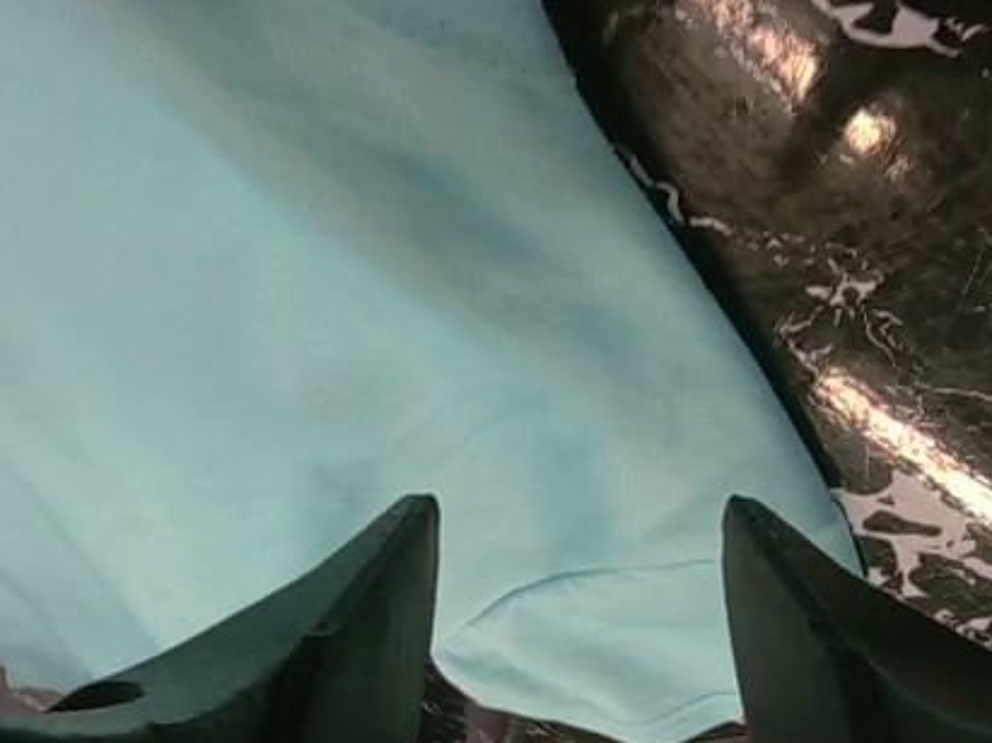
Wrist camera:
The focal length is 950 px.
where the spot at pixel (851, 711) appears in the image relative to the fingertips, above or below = below
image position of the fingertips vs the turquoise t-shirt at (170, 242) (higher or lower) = lower
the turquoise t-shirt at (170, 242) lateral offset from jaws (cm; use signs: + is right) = -8.6
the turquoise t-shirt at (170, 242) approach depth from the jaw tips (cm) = 7.1
